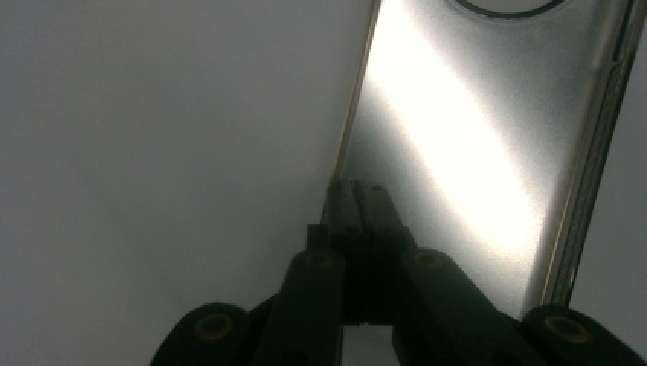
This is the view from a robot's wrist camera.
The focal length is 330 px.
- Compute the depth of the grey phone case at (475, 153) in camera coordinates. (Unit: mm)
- Approximately 121 mm.
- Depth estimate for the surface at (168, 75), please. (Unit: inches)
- Approximately 4.6 in.
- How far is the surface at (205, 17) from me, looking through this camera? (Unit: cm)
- Approximately 11.5 cm.
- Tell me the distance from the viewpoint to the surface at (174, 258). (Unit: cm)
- Approximately 12.5 cm.
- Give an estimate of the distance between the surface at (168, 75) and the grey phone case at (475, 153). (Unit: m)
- Approximately 0.114 m.
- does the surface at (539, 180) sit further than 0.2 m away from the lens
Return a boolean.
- False
